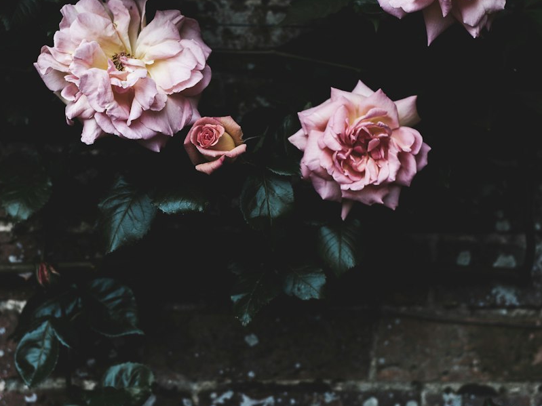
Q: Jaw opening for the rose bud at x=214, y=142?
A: 4.2 centimeters
